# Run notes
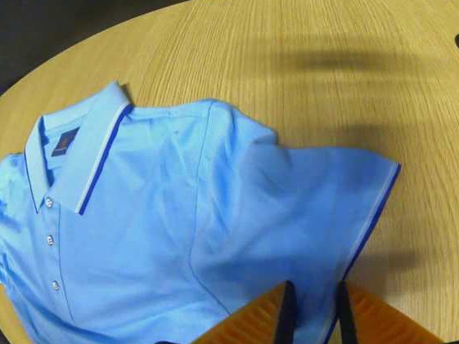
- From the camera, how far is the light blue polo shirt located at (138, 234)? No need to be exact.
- around 6 inches
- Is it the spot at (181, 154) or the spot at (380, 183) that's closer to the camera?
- the spot at (380, 183)
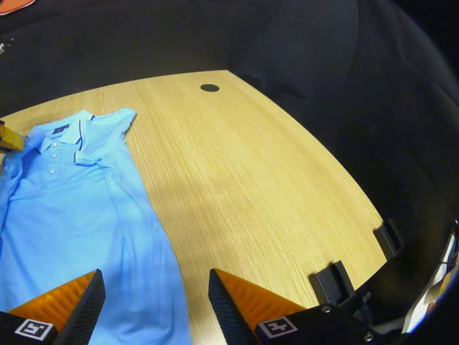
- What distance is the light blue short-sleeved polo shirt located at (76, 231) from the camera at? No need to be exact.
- around 9 inches
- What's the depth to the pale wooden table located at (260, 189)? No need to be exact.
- around 13 inches
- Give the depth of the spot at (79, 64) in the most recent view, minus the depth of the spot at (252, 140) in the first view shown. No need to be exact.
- 10 inches
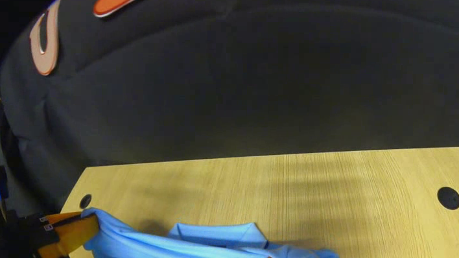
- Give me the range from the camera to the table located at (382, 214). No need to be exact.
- around 8 inches
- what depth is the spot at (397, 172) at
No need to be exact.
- around 10 inches
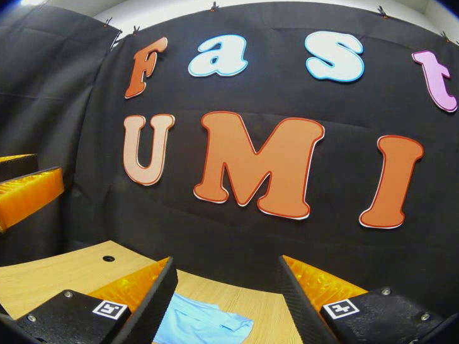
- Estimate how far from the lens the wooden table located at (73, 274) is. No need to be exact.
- around 17 inches
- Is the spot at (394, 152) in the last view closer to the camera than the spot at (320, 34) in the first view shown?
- nope
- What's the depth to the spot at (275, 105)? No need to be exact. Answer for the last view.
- around 22 inches
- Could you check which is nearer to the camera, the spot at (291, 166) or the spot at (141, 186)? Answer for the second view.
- the spot at (141, 186)
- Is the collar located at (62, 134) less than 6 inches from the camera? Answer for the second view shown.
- nope
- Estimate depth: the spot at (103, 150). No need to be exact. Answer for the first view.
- around 7 inches
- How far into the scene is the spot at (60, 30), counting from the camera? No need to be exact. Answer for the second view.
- around 12 inches
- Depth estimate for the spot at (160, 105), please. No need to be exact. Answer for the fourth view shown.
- around 28 inches
